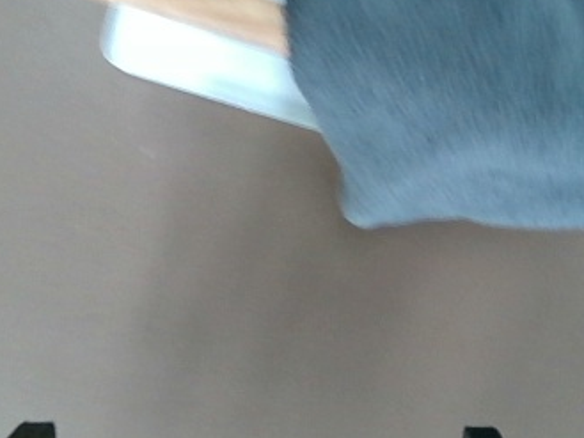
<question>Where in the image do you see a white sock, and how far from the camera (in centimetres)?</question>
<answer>white sock not visible</answer>
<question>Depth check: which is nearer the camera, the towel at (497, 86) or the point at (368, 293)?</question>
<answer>towel at (497, 86)</answer>
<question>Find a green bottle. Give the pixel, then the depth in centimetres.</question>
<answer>not visible</answer>
